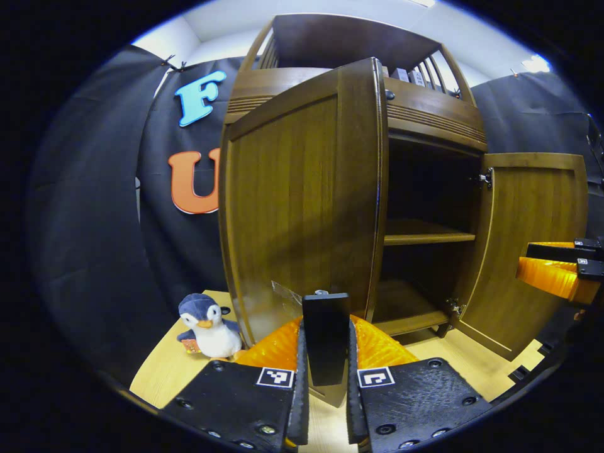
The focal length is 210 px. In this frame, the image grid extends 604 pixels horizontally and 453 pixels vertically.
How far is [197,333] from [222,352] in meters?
0.085

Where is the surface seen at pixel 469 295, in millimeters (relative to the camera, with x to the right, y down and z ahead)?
(392, 191, 331)

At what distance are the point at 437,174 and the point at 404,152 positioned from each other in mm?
178

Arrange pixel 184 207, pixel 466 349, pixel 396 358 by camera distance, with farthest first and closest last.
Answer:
pixel 184 207
pixel 466 349
pixel 396 358

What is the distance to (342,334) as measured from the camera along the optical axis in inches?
4.24

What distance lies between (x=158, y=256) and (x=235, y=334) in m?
0.635

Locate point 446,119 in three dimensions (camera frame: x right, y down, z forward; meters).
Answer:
(0.286, -0.258, 0.279)

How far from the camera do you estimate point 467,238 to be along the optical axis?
1.068 ft

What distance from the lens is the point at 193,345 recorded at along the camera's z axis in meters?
0.383

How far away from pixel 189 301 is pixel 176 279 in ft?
1.973

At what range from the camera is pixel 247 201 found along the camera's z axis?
0.260 meters

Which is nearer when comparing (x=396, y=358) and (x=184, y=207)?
(x=396, y=358)

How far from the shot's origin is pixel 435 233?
36.1 cm

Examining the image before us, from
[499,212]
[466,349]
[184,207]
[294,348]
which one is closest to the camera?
[294,348]

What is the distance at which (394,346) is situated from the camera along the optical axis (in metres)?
0.078

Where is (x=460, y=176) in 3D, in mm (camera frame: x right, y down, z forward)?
(388, -146, 371)

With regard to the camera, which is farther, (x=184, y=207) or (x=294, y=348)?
(x=184, y=207)

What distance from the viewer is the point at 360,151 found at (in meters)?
0.120

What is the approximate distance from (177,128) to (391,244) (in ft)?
3.167

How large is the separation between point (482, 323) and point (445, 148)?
45.9 cm

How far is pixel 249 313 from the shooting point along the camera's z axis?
1.139 ft

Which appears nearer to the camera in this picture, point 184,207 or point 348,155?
point 348,155

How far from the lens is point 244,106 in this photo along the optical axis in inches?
10.82
